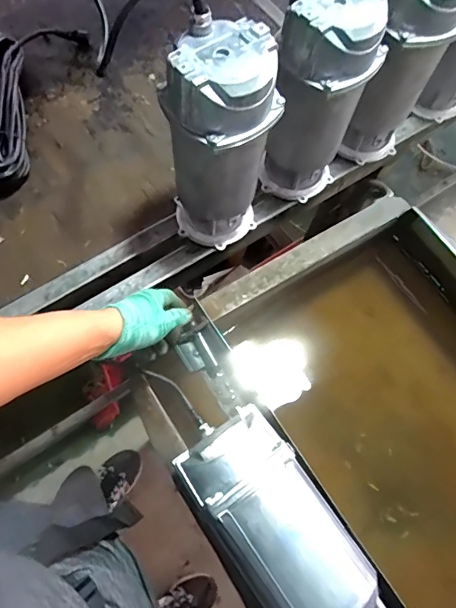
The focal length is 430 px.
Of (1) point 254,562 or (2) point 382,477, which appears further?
(2) point 382,477

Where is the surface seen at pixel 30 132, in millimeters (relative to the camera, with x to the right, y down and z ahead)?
(-364, -315, 793)

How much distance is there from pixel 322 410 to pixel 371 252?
12.45 inches

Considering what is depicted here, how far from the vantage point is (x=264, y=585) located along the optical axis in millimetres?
440

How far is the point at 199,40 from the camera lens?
479 mm

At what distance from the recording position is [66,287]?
67.3 centimetres

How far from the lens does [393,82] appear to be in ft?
2.184

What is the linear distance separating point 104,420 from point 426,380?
92.1 cm

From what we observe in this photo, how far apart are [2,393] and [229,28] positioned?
1.483 ft

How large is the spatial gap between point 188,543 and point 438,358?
92.6 centimetres

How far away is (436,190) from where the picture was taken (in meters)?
1.615

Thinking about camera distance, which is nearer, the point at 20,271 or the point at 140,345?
the point at 140,345

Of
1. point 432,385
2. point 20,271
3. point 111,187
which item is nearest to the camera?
point 20,271

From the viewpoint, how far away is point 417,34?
0.595m

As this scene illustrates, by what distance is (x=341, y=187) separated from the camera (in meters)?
0.833

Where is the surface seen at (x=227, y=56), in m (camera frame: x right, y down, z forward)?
(-0.001, -0.266, 0.473)

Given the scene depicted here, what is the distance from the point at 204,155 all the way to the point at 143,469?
1080 millimetres

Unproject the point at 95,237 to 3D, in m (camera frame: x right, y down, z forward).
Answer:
(-0.220, -0.109, 0.711)

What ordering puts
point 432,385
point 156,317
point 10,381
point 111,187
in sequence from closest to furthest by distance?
point 10,381 → point 156,317 → point 111,187 → point 432,385

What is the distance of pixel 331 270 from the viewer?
850mm

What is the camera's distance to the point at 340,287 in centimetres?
86.6

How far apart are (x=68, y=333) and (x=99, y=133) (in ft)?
1.640

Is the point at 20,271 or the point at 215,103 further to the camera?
the point at 20,271
